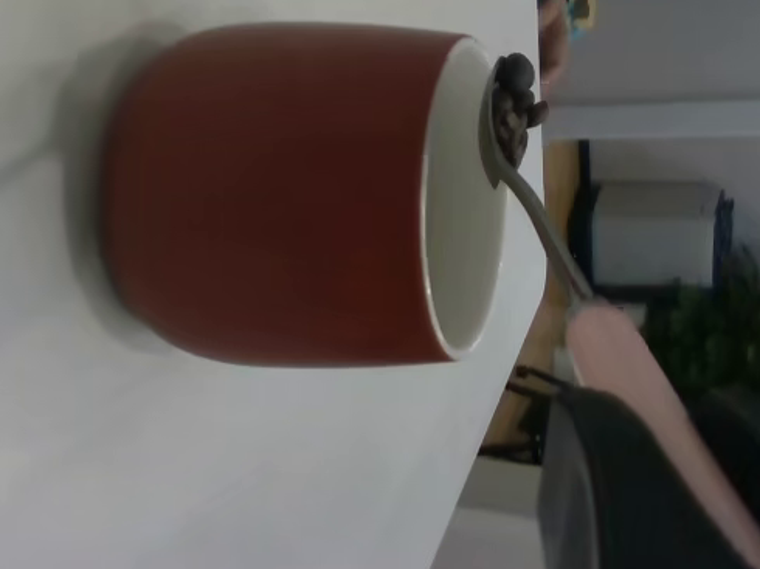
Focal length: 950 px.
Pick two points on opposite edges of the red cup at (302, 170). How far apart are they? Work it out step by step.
True size ≈ 8.6 cm
Opposite edges: (302, 24), (302, 366)
Size in pixels = 366 - 24 = 342 px
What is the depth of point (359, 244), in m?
0.208
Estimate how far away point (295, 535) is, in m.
0.369
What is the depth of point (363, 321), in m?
0.216
